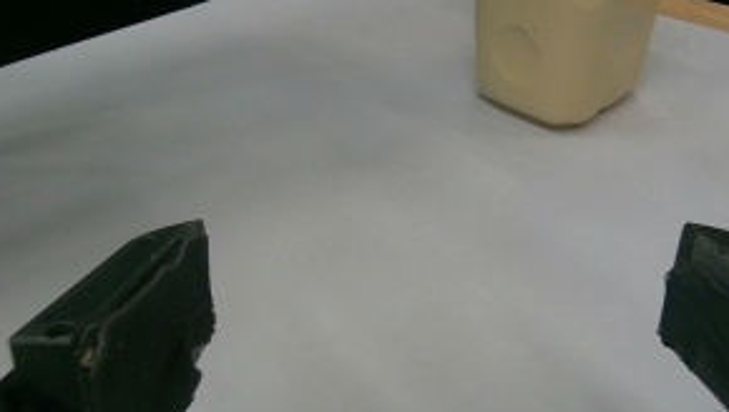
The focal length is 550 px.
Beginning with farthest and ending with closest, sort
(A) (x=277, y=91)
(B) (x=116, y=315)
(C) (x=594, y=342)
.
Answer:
1. (A) (x=277, y=91)
2. (C) (x=594, y=342)
3. (B) (x=116, y=315)

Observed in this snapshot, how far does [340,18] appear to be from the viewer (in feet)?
1.548

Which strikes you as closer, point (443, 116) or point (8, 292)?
point (8, 292)

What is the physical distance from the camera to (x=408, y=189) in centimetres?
29.1

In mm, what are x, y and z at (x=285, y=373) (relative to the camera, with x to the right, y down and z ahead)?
(-31, 66, 214)

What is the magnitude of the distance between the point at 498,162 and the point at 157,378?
251 mm

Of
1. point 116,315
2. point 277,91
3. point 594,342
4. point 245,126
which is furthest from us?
point 277,91

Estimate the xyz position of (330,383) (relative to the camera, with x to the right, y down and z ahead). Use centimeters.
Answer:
(-1.3, 6.8, 20.8)

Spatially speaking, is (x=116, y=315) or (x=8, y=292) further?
(x=8, y=292)

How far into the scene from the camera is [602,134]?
309 millimetres

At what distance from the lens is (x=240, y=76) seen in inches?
16.20

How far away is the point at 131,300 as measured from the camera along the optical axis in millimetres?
71

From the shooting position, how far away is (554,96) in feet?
0.979

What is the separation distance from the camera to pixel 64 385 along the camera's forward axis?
0.063 m

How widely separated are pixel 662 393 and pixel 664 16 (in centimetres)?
33.2

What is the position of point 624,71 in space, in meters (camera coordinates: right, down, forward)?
(0.148, -0.077, 0.308)

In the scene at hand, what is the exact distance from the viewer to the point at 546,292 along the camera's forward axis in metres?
0.228

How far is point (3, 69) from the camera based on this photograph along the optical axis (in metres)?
0.471

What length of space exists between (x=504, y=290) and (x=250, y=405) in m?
0.114

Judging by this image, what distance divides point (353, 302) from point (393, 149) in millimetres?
114

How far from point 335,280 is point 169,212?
0.362 ft

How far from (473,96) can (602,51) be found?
0.089 metres

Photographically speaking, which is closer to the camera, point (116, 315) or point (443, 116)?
point (116, 315)
